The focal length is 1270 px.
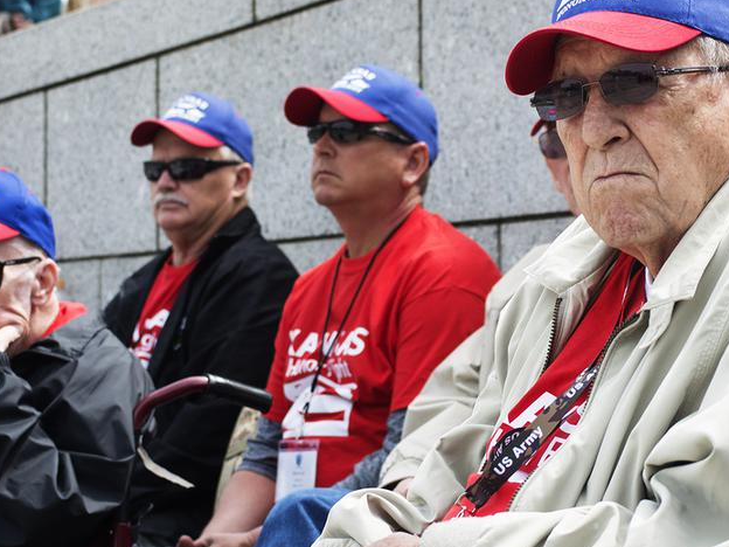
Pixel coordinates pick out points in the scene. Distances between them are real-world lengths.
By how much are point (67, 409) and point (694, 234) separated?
207cm

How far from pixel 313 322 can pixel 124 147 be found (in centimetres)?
382

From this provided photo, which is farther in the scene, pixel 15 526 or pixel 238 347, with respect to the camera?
pixel 238 347

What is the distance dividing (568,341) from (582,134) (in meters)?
0.44

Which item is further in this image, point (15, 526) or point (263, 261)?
point (263, 261)

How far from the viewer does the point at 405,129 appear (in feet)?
15.1

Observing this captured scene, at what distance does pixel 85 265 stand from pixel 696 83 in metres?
6.43

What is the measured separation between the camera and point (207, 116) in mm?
5433

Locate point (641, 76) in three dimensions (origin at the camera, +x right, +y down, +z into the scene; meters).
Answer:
(0.49, -0.35, 2.25)

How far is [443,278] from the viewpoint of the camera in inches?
162

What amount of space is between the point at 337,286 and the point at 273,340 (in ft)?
1.66

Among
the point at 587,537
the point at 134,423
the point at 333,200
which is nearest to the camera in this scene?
the point at 587,537

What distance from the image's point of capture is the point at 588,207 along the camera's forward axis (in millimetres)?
2386

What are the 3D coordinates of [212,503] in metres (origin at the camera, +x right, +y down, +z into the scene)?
(-0.55, 0.82, 4.58)

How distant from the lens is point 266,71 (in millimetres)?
6845

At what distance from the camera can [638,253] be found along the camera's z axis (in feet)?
7.70

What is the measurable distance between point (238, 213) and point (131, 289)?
0.60m

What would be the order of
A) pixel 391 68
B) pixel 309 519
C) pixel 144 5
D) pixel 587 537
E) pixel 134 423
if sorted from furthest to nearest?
pixel 144 5 → pixel 391 68 → pixel 134 423 → pixel 309 519 → pixel 587 537

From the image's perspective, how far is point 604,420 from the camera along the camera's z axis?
2106 mm

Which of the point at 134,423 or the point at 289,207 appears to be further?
the point at 289,207

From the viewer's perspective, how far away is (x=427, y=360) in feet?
13.0

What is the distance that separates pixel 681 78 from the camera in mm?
2248

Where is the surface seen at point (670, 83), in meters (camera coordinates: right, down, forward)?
(0.54, -0.34, 2.25)
